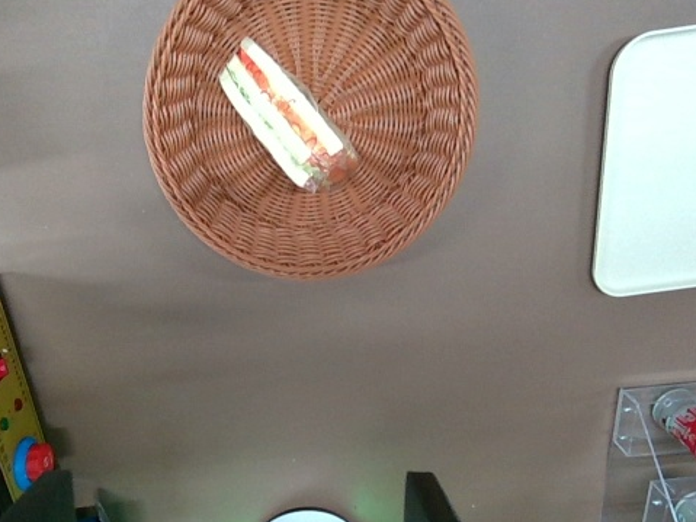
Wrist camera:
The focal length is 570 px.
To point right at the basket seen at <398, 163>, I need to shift 12cm to the right and 12cm up.
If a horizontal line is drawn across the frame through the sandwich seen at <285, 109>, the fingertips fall below it.
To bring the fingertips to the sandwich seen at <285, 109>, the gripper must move 1cm to the right, 16cm up and 32cm forward.
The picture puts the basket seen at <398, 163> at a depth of 55cm.
